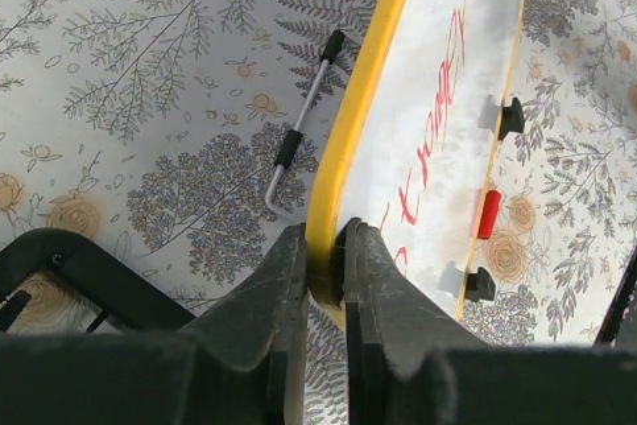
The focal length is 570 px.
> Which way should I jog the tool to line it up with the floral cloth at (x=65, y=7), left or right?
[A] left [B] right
A
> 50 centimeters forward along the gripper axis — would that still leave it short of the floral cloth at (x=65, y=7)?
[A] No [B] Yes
A
